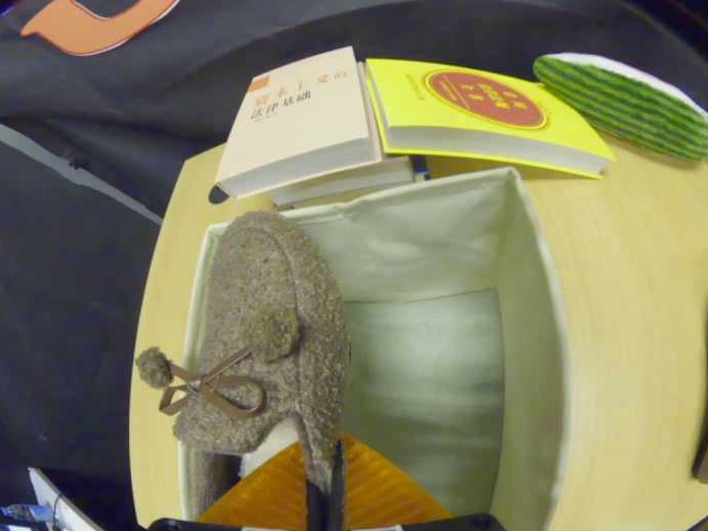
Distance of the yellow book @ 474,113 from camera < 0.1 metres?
No.
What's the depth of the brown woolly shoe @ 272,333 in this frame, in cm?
12.3 centimetres.
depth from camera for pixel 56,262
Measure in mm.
509 millimetres.
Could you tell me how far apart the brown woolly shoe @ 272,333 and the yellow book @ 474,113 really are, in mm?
298 millimetres.
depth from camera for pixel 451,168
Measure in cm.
36.2 centimetres.
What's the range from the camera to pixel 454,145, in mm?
277 millimetres.
